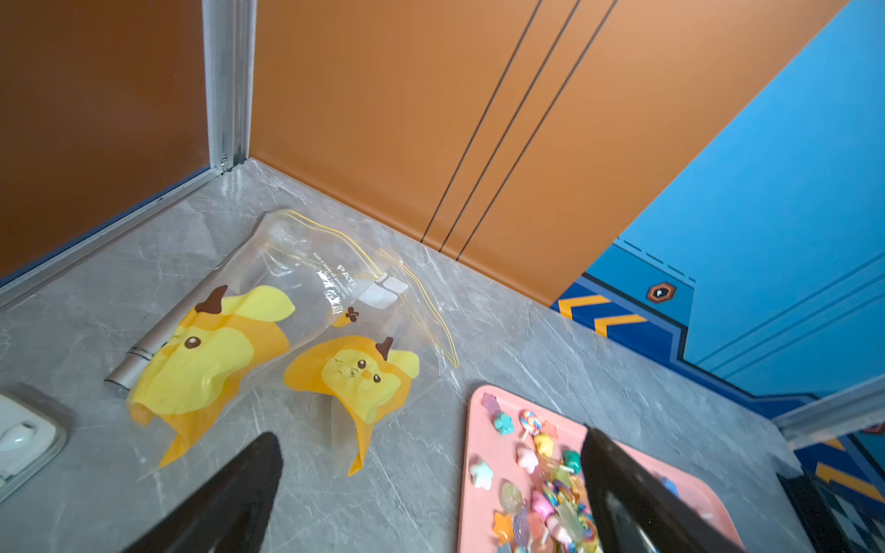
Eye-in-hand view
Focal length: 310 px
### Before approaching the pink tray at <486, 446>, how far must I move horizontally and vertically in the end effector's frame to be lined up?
right: 5.7cm and down: 21.3cm

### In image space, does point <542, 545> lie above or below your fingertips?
below

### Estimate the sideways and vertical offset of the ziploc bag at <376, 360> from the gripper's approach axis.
left: 4.9cm and down: 9.8cm

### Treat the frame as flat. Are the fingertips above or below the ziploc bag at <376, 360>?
below

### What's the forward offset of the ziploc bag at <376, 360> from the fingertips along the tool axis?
14.6cm

